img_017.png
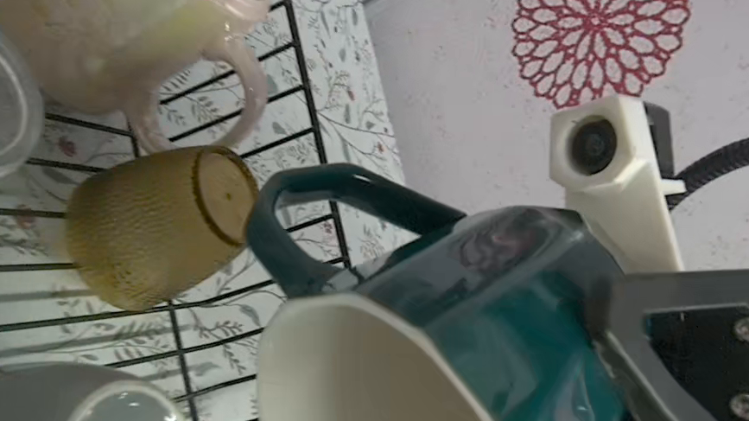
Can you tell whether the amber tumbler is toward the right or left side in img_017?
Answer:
left
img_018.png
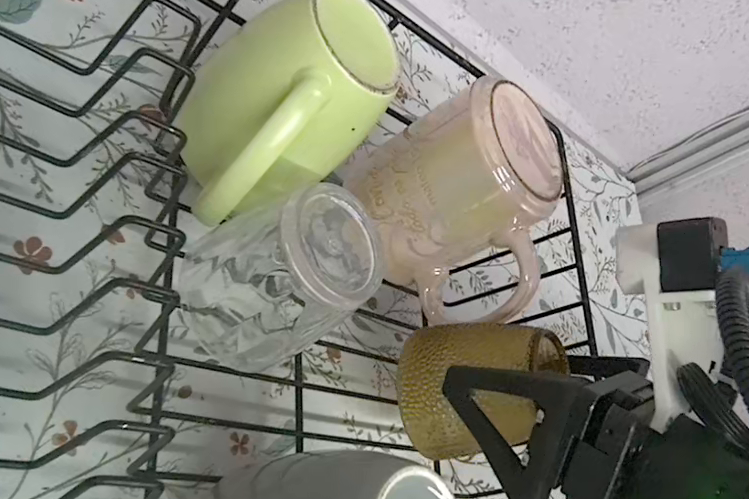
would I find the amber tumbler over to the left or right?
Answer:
right
